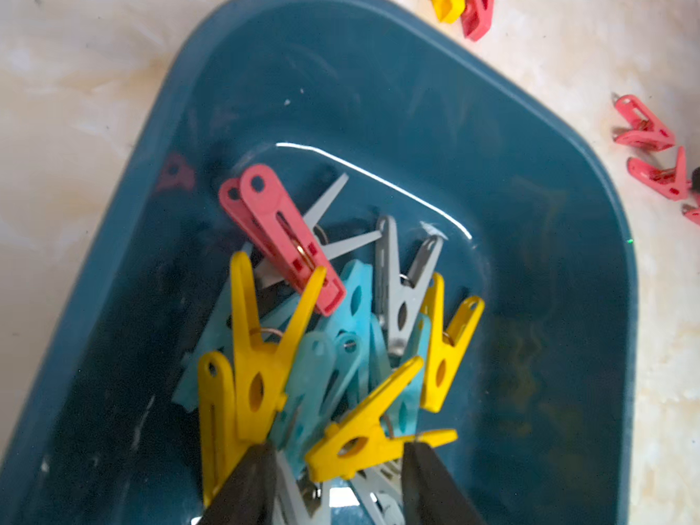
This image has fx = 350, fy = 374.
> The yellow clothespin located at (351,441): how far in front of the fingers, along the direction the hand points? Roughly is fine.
2 cm.
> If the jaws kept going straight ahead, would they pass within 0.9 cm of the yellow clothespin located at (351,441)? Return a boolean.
False
